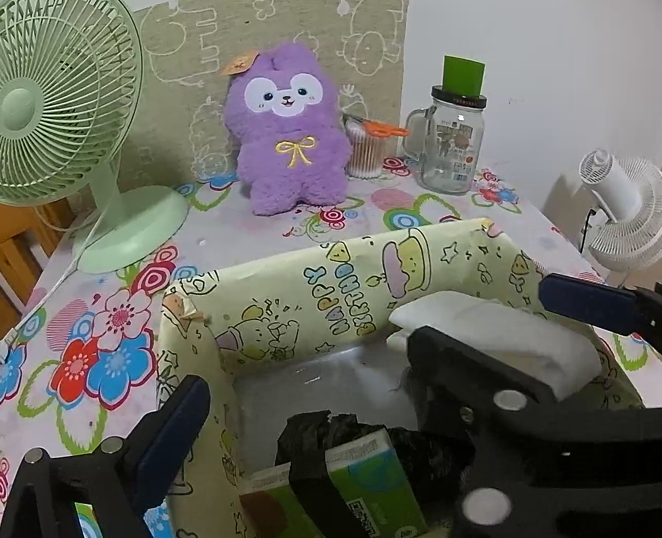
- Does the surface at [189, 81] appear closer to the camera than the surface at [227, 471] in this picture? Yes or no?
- No
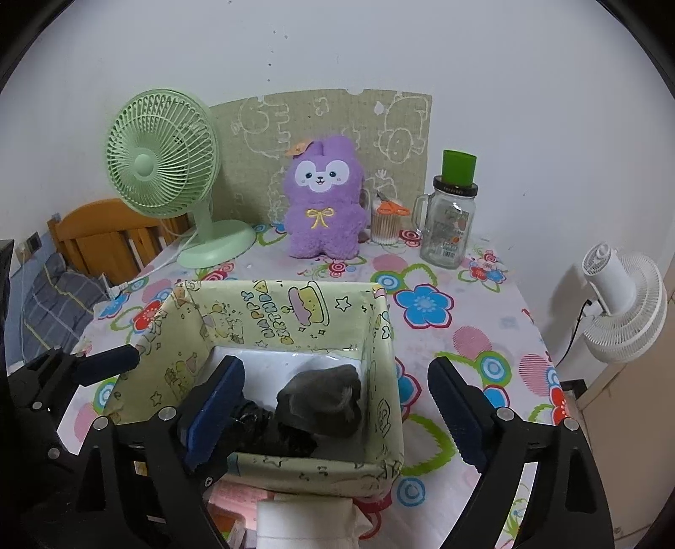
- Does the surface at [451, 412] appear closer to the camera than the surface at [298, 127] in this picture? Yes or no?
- Yes
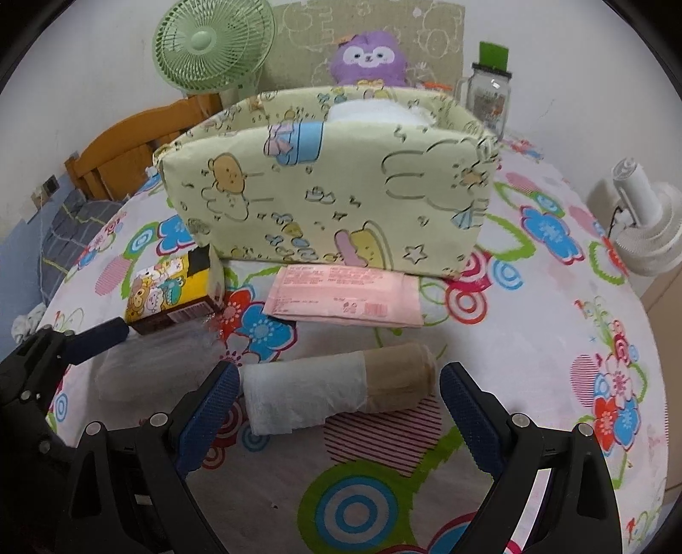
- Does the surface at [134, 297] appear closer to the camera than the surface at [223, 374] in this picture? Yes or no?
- No
